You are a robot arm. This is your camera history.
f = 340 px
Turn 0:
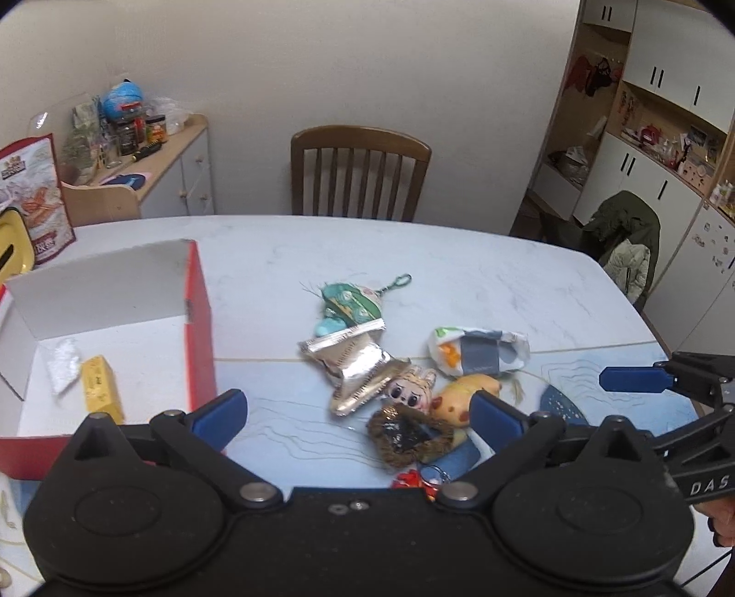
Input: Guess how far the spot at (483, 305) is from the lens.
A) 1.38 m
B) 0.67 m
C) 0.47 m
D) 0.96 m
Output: C
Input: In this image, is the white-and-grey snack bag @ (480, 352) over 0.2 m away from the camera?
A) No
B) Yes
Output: B
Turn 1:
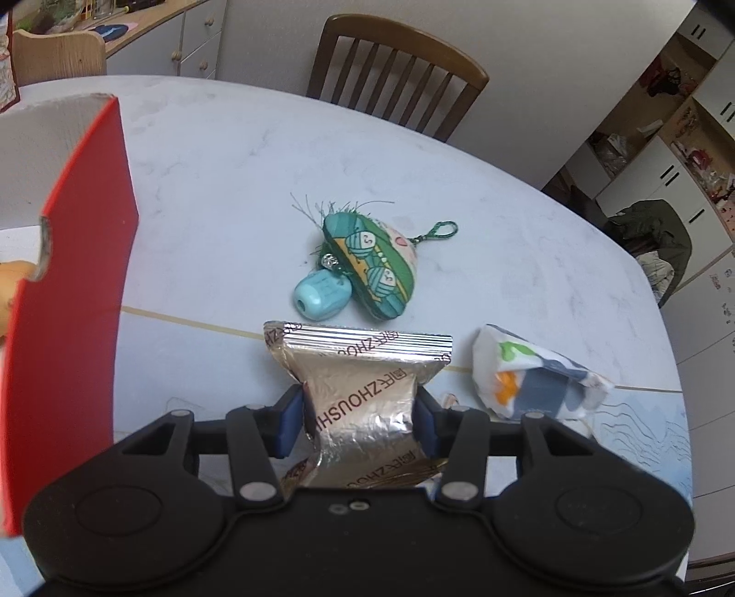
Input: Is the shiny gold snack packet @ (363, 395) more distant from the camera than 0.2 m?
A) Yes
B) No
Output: B
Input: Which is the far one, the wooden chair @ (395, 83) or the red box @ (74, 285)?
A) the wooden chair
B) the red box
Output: A
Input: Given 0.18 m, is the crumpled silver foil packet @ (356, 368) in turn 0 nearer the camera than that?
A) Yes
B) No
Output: B
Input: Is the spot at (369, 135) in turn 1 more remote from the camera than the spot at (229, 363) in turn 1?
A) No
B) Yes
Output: B
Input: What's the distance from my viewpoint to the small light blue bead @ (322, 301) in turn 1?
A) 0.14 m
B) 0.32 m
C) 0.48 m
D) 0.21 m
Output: D
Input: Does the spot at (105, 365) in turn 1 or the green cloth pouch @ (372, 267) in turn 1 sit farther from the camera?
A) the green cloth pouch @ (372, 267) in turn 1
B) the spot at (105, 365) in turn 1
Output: A
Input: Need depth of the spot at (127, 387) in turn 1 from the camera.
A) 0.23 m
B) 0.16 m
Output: B
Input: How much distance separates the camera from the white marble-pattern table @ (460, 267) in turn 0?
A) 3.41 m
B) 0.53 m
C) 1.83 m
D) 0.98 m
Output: B
